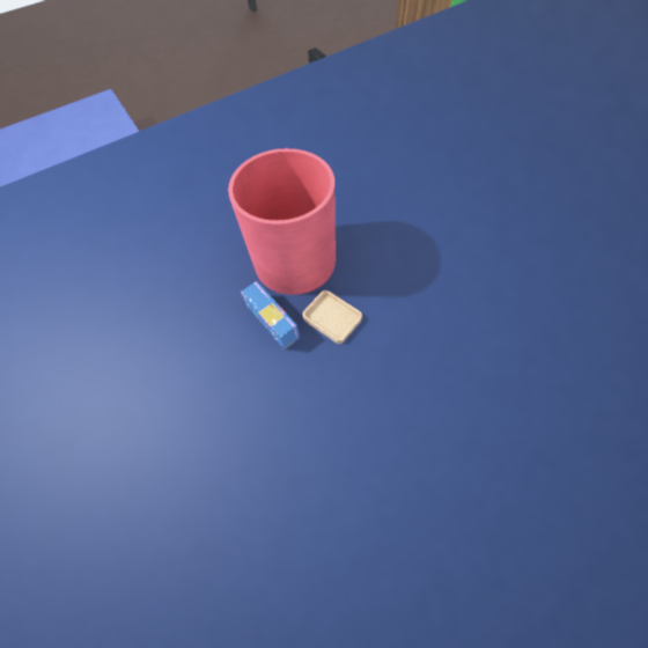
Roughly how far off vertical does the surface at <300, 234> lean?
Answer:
0°
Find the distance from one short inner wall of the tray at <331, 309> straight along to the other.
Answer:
6.5 cm
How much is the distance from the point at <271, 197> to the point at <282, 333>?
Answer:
20.1 cm
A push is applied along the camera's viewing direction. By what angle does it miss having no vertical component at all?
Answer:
62°
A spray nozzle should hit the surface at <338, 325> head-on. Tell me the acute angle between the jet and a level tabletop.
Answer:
90°
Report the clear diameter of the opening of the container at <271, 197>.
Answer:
11.6 cm
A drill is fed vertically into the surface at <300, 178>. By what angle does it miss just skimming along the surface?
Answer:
0°
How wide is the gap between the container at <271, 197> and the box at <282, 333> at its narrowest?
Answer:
1.5 cm
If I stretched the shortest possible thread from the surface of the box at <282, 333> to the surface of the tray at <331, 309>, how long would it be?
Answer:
2.2 cm
